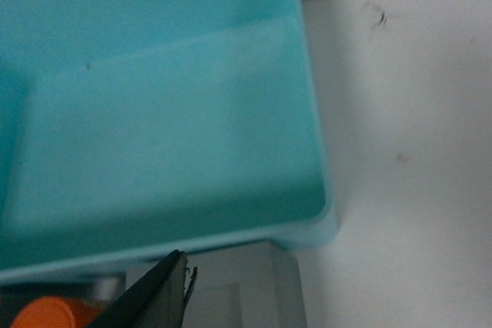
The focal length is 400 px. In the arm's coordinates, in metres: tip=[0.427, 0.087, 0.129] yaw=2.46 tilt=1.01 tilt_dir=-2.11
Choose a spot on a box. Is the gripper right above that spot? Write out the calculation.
Box: pixel (149, 121)
Where the gripper would land: (370, 325)
Offset right in the picture ≈ -0.192 m
Offset up in the picture ≈ 0.178 m
Picture right, in the arm's axes = (cos(yaw), sin(yaw)) = (cos(2.46), sin(2.46)) = (-0.777, 0.630)
Picture up, in the arm's axes = (-sin(yaw), cos(yaw)) = (-0.630, -0.777)
Move = offset right × picture right + offset up × picture up = -0.192 × (-0.777, 0.630) + 0.178 × (-0.630, -0.777) = (0.037, -0.259) m
Target = tip + move = (0.427, 0.087) + (0.037, -0.259) = (0.464, -0.172) m
Length of the move = √(0.037² + (-0.259)²) = 0.262 m
Lined up (within 0.02 m)? 0.262 ≥ 0.02, so no
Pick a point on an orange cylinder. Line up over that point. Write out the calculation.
Orange cylinder: pixel (49, 320)
Where the gripper would land: (370, 325)
Offset right in the picture ≈ -0.187 m
Offset up in the picture ≈ -0.004 m
Picture right, in the arm's axes = (cos(yaw), sin(yaw)) = (cos(2.46), sin(2.46)) = (-0.777, 0.630)
Picture up, in the arm's axes = (-sin(yaw), cos(yaw)) = (-0.630, -0.777)
Move = offset right × picture right + offset up × picture up = -0.187 × (-0.777, 0.630) + (-0.004) × (-0.630, -0.777) = (0.148, -0.115) m
Target = tip + move = (0.427, 0.087) + (0.148, -0.115) = (0.575, -0.028) m
Length of the move = √(0.148² + (-0.115)²) = 0.187 m
Lined up before moving (within 0.02 m)? 0.187 ≥ 0.02, so no
